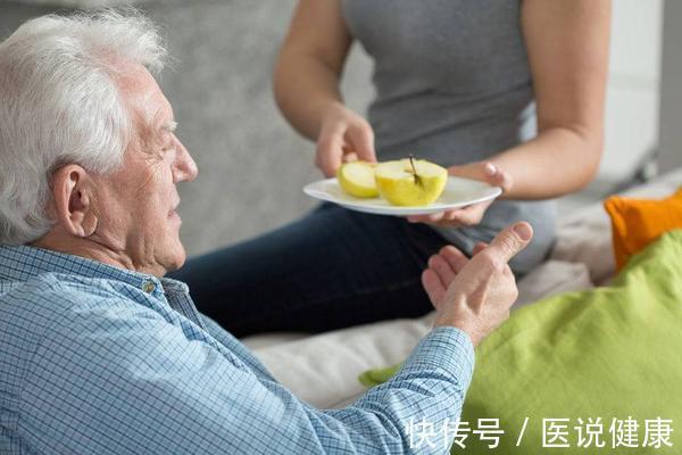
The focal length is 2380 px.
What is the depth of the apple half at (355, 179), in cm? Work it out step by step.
Endpoints: (337, 179), (375, 179)
True size ≈ 3.8 cm
Size in pixels = 375 − 337 = 38 px
Distance from the camera = focal length × true size / size in pixels = 2380 × 3.8 / 38 = 238.0 cm
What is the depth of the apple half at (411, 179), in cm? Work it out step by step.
Endpoints: (374, 176), (448, 176)
True size ≈ 7.3 cm
Size in pixels = 448 − 374 = 74 px
Distance from the camera = focal length × true size / size in pixels = 2380 × 7.3 / 74 = 234.8 cm
